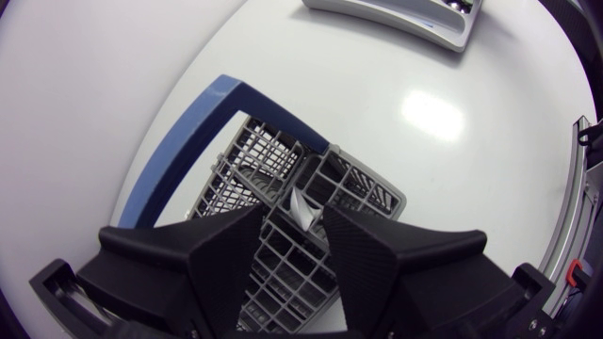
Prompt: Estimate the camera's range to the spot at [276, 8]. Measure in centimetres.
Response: 45.9 centimetres

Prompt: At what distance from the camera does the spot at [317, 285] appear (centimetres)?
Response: 11.9 centimetres

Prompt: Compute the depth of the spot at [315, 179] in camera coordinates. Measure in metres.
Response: 0.143 metres

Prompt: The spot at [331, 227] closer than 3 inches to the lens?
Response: no

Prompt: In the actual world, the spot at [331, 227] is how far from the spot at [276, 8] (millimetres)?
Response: 549 millimetres

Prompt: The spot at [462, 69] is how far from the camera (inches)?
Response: 8.6 inches

